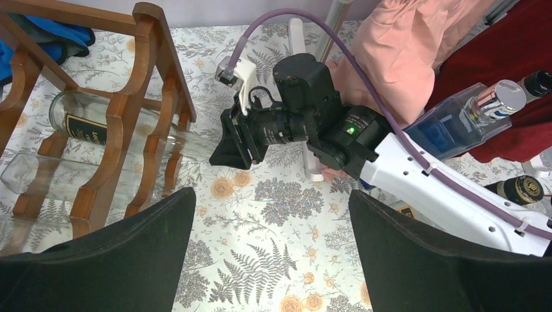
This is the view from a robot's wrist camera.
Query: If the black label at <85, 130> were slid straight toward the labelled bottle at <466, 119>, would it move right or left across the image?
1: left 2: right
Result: 2
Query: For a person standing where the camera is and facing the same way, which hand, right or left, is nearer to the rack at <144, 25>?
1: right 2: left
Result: 2
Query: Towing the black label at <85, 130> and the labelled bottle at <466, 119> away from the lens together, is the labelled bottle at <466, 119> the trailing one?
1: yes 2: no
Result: 1
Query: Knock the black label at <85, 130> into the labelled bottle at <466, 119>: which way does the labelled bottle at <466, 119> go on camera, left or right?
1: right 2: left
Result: 1
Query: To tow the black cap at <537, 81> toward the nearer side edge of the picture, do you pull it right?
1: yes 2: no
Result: 1
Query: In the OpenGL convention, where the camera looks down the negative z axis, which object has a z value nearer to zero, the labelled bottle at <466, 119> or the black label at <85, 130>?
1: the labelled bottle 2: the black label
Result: 1
